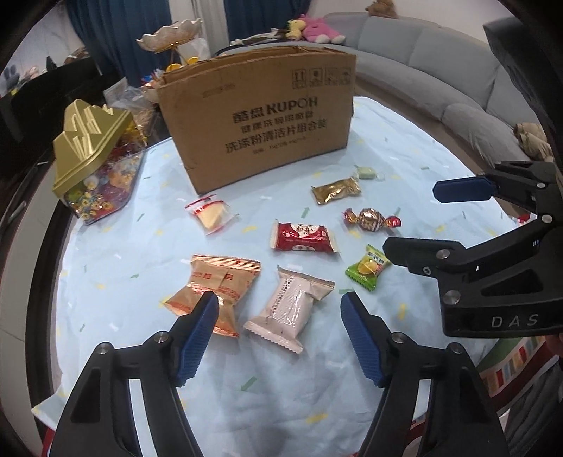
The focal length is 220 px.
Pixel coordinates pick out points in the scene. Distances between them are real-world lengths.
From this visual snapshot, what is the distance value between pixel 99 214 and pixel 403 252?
39.7cm

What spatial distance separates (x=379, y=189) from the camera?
0.818ft

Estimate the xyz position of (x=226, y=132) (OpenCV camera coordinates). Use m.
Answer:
(-0.058, -0.116, 0.211)

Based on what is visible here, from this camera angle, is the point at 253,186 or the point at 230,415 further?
the point at 253,186

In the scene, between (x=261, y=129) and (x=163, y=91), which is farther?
(x=261, y=129)

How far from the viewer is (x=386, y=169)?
271mm

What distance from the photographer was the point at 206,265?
17.8cm

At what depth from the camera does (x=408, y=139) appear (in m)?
0.322

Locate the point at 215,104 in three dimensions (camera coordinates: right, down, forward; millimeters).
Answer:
(-64, -135, 180)

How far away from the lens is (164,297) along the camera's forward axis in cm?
19.0

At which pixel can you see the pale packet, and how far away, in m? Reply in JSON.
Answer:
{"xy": [290, 313], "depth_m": 0.150}

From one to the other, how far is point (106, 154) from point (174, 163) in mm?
126

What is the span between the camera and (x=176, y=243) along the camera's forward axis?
0.226 metres

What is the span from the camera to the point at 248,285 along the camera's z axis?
0.180 meters

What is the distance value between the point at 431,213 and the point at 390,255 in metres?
0.167

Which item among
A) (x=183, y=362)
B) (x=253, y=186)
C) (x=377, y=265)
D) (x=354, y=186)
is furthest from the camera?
(x=253, y=186)

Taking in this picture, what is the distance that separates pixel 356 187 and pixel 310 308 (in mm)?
161

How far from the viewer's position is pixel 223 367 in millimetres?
151
